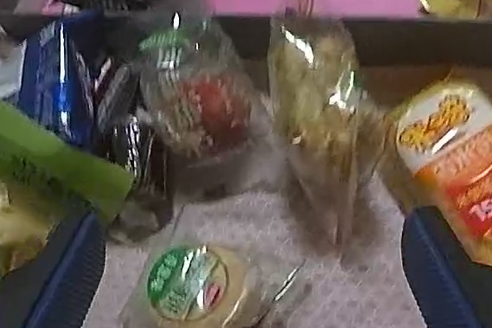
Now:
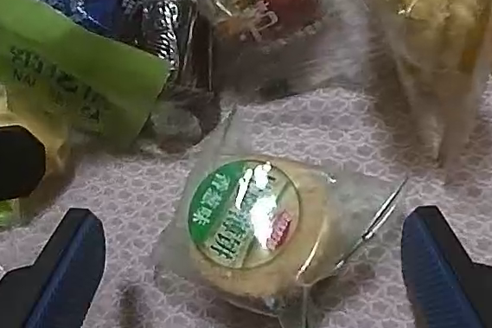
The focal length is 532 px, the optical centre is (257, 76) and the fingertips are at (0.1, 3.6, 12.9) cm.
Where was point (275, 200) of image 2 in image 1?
[209, 273]
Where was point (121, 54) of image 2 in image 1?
[97, 164]
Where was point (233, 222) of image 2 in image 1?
[179, 288]
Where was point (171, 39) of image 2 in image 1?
[135, 154]
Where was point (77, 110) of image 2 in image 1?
[62, 206]
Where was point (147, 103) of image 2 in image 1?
[117, 202]
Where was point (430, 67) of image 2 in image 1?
[322, 178]
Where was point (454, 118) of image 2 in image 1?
[343, 214]
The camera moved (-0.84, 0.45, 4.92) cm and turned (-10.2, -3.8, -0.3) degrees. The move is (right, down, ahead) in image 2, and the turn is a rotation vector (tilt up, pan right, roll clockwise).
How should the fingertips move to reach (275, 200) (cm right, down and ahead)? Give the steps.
Match in image 1: (209, 273)
Lens distortion: too large to triangulate
Depth ~ 11.6 cm
Right of the camera = (x - centre x) * depth / focal length = (275 - 257) * 11.6 / 532 = 0.4 cm
Down from the camera = (y - centre y) * depth / focal length = (200 - 76) * 11.6 / 532 = 2.7 cm
Offset = (right, down, depth) - fingertips = (0.4, 2.7, 11.6) - (0.1, 3.6, 12.9) = (0.3, -0.9, -1.3) cm
Between the fingers? maybe
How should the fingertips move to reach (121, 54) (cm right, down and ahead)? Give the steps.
Match in image 1: (97, 164)
Lens distortion: too large to triangulate
Depth ~ 13.7 cm
Right of the camera = (x - centre x) * depth / focal length = (121 - 257) * 13.7 / 532 = -3.5 cm
Down from the camera = (y - centre y) * depth / focal length = (54 - 76) * 13.7 / 532 = -0.6 cm
Offset = (right, down, depth) - fingertips = (-3.5, -0.6, 13.7) - (0.1, 3.6, 12.9) = (-3.6, -4.2, 0.8) cm
Between the fingers? no
